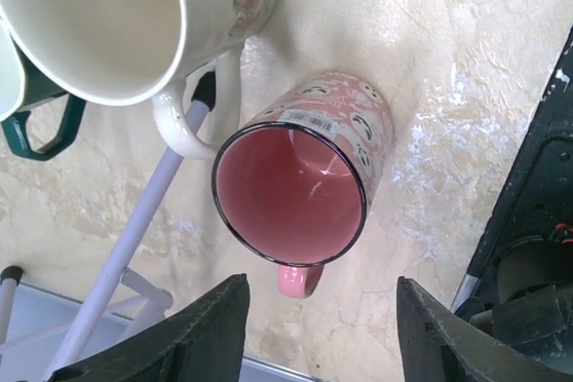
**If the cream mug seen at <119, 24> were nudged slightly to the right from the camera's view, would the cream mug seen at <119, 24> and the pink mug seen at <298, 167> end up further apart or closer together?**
Closer together

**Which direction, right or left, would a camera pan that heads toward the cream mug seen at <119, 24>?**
Left

